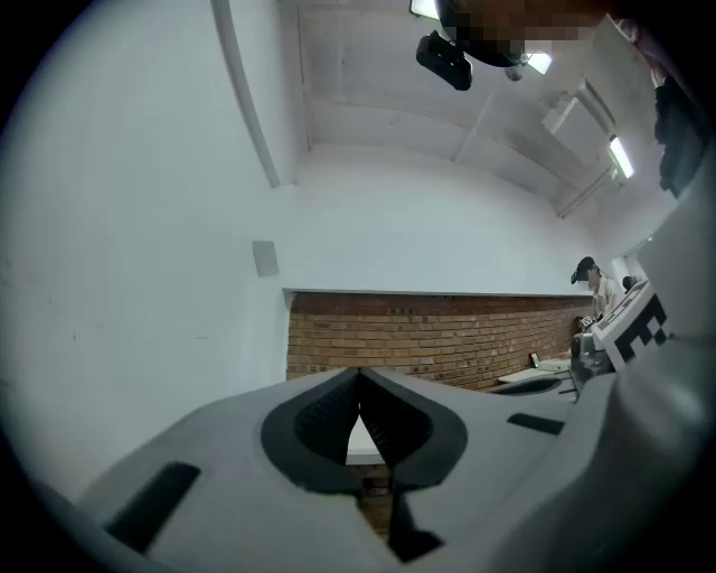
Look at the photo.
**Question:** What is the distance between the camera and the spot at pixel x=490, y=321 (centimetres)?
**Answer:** About 119.0cm

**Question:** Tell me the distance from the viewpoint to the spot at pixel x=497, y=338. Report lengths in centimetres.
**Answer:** About 114.5cm

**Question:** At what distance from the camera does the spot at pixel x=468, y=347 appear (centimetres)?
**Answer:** About 111.7cm

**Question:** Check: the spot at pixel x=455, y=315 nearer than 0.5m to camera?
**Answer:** No

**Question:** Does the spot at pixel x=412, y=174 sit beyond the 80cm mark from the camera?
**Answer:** Yes

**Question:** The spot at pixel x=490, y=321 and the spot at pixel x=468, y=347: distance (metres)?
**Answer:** About 0.331m

